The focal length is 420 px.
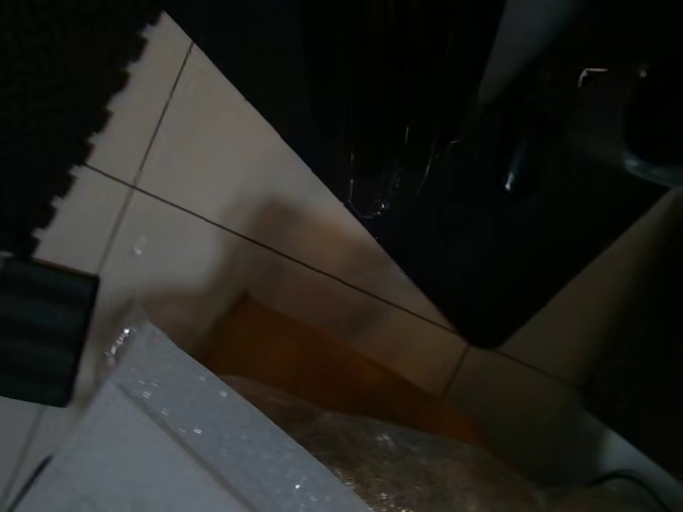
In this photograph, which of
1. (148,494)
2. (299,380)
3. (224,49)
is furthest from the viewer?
(224,49)

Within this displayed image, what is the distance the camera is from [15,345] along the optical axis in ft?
1.90

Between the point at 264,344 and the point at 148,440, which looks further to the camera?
the point at 264,344

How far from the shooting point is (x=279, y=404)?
0.31 meters

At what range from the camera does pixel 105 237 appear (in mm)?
594

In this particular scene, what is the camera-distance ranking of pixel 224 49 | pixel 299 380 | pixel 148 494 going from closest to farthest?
pixel 148 494 → pixel 299 380 → pixel 224 49

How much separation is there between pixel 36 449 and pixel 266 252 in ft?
1.47

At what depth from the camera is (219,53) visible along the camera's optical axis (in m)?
0.58

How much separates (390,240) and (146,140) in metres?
0.37

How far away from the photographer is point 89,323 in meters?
0.60

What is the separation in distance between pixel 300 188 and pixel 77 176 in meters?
0.31

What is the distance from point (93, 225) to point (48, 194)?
6.5 cm

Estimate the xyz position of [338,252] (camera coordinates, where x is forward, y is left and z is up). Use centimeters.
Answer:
(62.2, 0.5, 1.7)

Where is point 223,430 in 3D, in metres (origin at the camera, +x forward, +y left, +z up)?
(0.245, 0.069, -0.097)

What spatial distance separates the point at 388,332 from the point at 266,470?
41.8 cm

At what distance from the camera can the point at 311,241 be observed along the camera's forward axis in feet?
2.03

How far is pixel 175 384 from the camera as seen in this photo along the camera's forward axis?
0.838 feet

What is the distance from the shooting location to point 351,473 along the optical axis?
0.900ft

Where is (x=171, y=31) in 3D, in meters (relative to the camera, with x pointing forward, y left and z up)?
(0.568, 0.232, 0.315)

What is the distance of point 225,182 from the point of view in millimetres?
601

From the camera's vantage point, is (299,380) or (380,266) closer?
(299,380)

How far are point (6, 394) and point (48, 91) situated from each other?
41.8 centimetres
